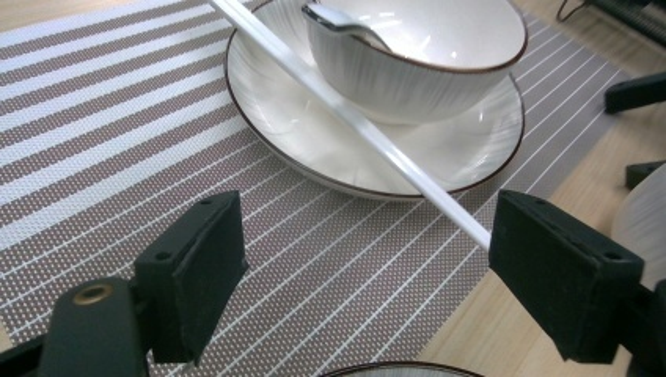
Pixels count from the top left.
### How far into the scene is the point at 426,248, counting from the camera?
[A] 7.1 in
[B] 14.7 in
A

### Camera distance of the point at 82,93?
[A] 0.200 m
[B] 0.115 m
A

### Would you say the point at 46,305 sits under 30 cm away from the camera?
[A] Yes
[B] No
A

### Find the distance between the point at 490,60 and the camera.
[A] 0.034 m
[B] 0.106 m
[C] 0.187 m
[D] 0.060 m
C

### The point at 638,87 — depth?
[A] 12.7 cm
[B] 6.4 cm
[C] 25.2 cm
C

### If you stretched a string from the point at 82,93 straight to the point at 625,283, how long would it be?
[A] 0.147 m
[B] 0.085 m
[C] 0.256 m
C

